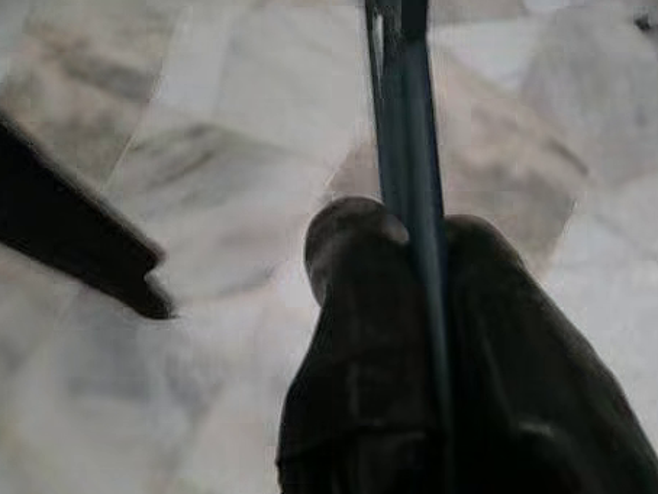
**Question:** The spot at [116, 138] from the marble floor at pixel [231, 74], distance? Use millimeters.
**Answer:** Around 215mm

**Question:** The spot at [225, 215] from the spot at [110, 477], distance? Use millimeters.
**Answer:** Around 375mm

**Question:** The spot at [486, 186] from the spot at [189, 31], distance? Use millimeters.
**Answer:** Around 603mm

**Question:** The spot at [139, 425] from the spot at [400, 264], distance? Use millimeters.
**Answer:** Around 723mm

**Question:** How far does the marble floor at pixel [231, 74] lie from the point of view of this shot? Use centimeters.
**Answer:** Around 97.7cm

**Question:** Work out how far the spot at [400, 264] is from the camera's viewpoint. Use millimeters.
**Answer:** Around 75mm

